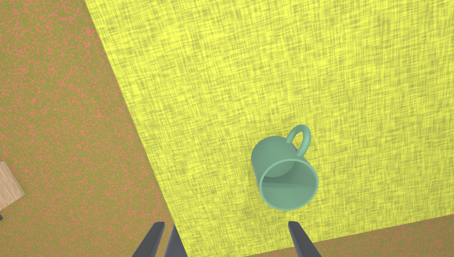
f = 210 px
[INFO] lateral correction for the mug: Right 10.1 cm.
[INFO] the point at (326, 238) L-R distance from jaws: Right 19.6 cm.
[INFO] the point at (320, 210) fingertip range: 30.8 cm.
